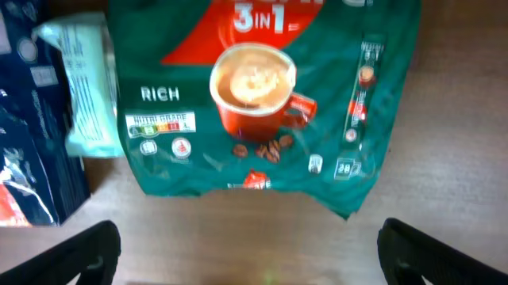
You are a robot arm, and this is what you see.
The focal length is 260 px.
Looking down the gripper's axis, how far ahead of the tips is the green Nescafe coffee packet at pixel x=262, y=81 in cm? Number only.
10.2
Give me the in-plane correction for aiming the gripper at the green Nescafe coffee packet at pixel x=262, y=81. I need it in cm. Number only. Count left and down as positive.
-0.6, -3.3
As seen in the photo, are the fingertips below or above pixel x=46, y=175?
below
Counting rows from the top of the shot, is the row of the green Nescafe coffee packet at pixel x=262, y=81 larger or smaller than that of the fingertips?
smaller
